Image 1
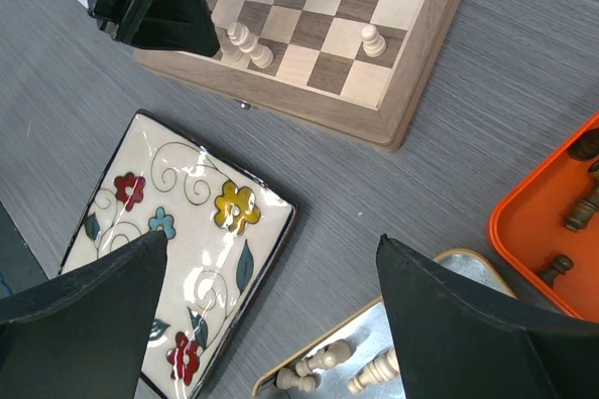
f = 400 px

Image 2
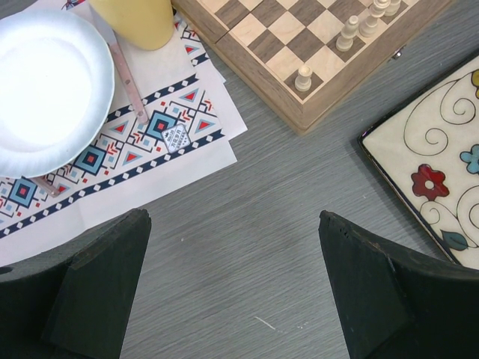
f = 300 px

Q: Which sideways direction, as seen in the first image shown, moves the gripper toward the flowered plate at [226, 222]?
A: Left.
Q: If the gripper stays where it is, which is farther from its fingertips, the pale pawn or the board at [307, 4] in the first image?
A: The board.
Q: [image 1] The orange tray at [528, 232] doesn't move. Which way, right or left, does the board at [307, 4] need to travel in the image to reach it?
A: Right.
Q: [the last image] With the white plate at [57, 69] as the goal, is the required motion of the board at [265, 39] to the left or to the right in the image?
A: Left.
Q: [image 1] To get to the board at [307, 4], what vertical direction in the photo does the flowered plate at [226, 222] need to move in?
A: Up.
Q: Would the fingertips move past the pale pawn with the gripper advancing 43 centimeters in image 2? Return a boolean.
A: True
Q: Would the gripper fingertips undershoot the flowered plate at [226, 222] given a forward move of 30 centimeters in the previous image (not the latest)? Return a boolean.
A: False
